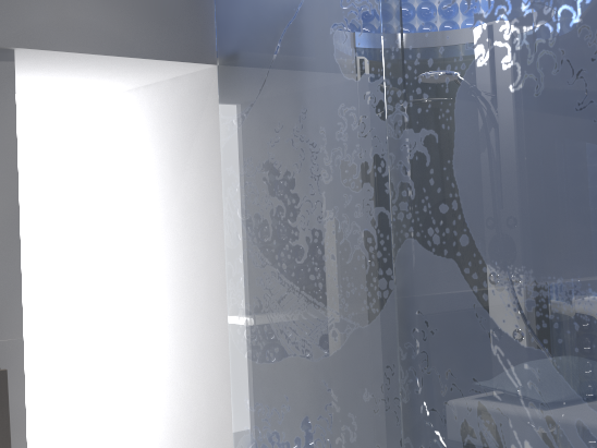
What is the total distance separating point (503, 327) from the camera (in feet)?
9.99

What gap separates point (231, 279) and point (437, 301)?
1.18 m

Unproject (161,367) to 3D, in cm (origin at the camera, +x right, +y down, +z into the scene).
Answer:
(-66, 69, 465)

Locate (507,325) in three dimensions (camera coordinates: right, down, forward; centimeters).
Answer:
(63, 31, 304)

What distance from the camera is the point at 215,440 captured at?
4331 mm

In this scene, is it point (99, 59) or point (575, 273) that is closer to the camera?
point (575, 273)

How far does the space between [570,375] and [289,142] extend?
147 centimetres

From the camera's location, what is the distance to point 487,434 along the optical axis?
3.11 meters

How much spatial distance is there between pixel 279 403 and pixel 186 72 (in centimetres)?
154

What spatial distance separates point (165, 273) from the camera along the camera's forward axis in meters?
4.61

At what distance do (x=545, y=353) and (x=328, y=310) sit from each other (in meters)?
0.97

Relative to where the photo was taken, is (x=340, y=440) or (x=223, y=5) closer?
(x=340, y=440)

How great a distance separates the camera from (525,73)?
2944mm

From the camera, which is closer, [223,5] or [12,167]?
[12,167]

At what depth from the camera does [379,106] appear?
344 cm

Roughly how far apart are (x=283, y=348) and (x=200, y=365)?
0.64 meters

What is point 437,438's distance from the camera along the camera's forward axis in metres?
3.27

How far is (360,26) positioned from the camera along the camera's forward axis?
138 inches

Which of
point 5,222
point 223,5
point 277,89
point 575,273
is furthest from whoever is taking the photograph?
point 223,5

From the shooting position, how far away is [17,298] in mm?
3587

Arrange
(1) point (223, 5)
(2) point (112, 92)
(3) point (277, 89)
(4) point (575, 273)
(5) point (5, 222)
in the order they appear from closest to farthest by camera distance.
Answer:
(4) point (575, 273), (5) point (5, 222), (3) point (277, 89), (1) point (223, 5), (2) point (112, 92)

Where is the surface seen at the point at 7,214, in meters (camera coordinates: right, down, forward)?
(-1.10, -0.04, 3.57)

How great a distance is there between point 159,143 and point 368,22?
150 cm
